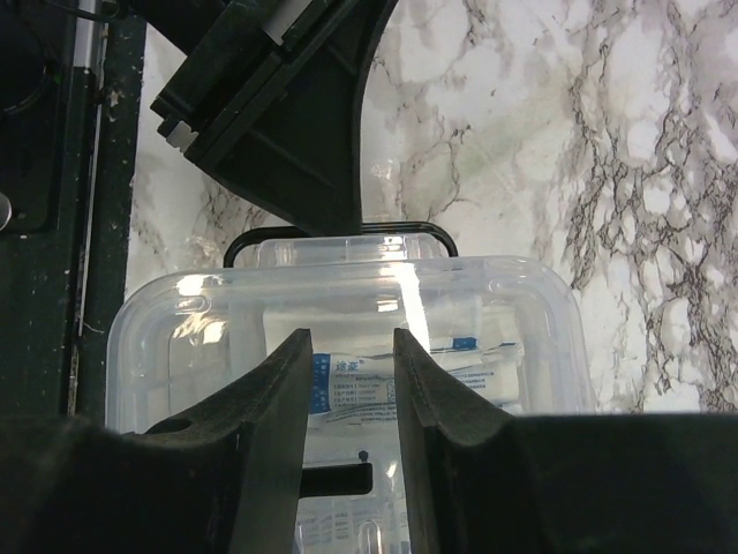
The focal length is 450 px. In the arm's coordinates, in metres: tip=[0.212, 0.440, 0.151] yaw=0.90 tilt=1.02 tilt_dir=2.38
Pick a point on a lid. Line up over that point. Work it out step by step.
Lid: pixel (346, 294)
Where the gripper would land: (350, 339)
Offset right in the image ≈ -0.001 m
Offset up in the image ≈ 0.016 m
Image right, in the arm's axes = (cos(yaw), sin(yaw)) = (cos(0.90), sin(0.90)) = (0.622, 0.783)
Image up, in the arm's axes = (-sin(yaw), cos(yaw)) = (-0.783, 0.622)
Move = offset right * image right + offset up * image up = -0.001 * (0.622, 0.783) + 0.016 * (-0.783, 0.622) = (-0.013, 0.009) m
Target = tip + move = (0.212, 0.440) + (-0.013, 0.009) = (0.199, 0.449) m
Length of the move = sqrt((-0.013)^2 + 0.009^2) = 0.016 m
Already lined up (within 0.02 m)? 0.016 < 0.02, so yes
